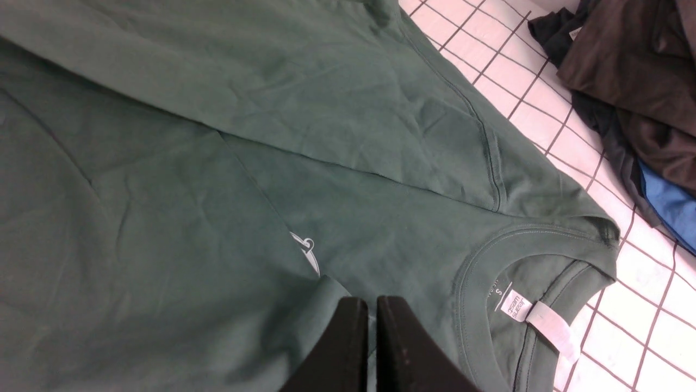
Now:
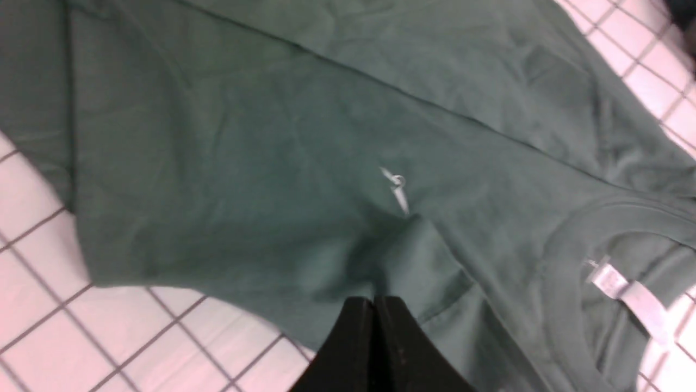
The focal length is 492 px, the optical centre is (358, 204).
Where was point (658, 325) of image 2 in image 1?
[564, 340]
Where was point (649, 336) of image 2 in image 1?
[558, 352]
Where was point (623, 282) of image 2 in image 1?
[527, 304]
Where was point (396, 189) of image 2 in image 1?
[307, 252]
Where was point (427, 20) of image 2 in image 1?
[321, 87]
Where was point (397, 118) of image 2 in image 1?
[302, 183]
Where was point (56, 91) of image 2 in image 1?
out of view
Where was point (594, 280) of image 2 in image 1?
[501, 307]
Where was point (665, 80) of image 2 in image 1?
[548, 114]
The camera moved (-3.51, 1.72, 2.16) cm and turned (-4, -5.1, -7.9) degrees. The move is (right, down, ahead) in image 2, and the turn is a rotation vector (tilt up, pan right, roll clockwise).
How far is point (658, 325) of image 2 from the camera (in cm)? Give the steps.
In image 1: (564, 340)
Lens distortion: small
Without the rotation = (564, 340) rotated by (4, 5.1, 7.9) degrees = (594, 339)
Shift in x = 594 - 658 = -64 px
Pixels from centre = 594 - 358 = 236 px
Depth = (focal length * move right - pixels from centre * move ahead) / shift = (492 * (-3.51) - 236 * 2.16) / (-64) = (-1726.92 - 509.76) / (-64) = -2236.68 / (-64) = 34.9 cm
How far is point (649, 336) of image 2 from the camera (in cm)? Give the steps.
In image 1: (558, 352)
Lens distortion: small
Without the rotation = (558, 352) rotated by (4, 5.1, 7.9) degrees = (585, 350)
Shift in x = 585 - 649 = -64 px
Pixels from centre = 585 - 358 = 227 px
Depth = (focal length * move right - pixels from centre * move ahead) / shift = (492 * (-3.51) - 227 * 2.16) / (-64) = (-1726.92 - 490.32) / (-64) = -2217.24 / (-64) = 34.6 cm
